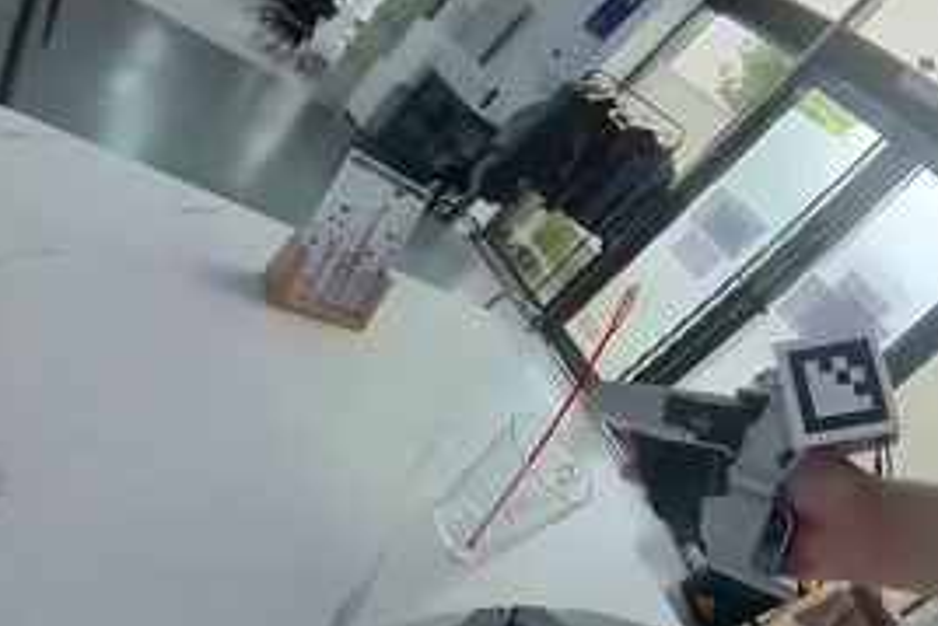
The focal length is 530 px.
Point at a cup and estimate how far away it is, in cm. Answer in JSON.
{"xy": [484, 515], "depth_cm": 37.5}
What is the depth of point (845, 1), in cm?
270.2
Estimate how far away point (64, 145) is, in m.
0.363
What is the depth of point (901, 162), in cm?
236.4
